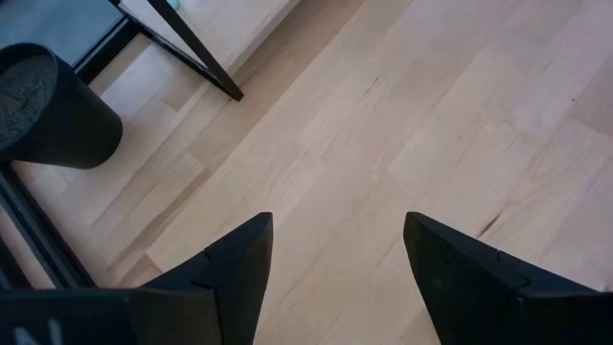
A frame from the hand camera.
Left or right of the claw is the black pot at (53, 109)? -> left
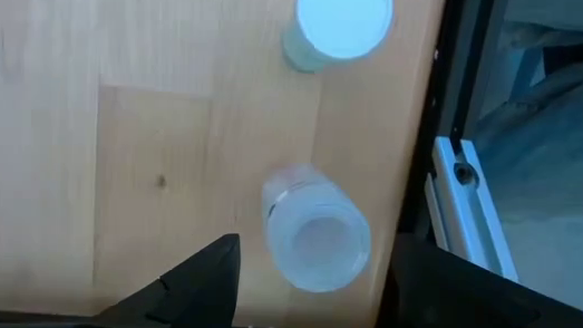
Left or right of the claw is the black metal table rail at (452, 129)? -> right
